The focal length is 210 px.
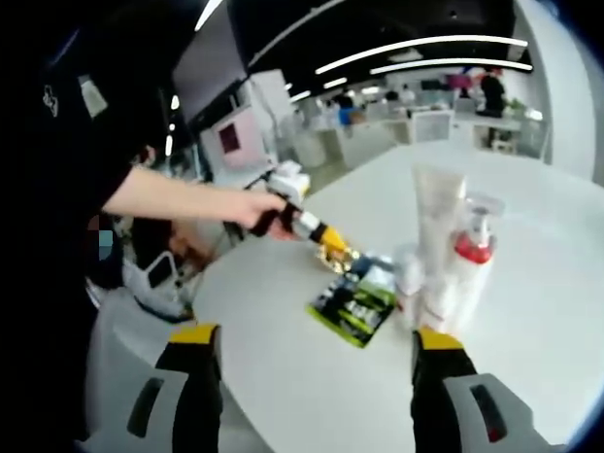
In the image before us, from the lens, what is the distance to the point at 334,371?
20.1cm

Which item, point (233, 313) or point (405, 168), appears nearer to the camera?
point (233, 313)

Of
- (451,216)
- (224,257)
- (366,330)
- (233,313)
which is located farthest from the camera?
(224,257)

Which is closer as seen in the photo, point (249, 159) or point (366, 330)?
point (366, 330)

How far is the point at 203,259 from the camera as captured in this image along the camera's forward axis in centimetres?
157.6

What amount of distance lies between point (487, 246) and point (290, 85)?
542.1 cm

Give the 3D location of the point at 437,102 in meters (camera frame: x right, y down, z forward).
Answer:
(2.788, -2.696, 3.079)

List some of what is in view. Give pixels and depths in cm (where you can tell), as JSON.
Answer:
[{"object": "clear pump bottle", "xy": [467, 270]}, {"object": "round white table", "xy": [537, 314]}, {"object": "tall white tube", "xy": [438, 214], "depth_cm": 16.7}]

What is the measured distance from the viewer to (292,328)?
0.281 m

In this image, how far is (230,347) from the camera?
0.278 m

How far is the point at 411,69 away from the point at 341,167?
9.959 feet

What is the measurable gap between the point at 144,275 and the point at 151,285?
0.110m

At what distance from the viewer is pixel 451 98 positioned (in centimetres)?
273.4

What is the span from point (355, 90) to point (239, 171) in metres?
4.666

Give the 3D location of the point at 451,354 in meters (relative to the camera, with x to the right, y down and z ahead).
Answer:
(0.067, 0.058, 0.062)

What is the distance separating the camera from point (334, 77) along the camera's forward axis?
13.157 feet

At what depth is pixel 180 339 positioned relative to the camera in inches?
3.25

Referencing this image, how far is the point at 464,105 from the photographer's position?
2.355m
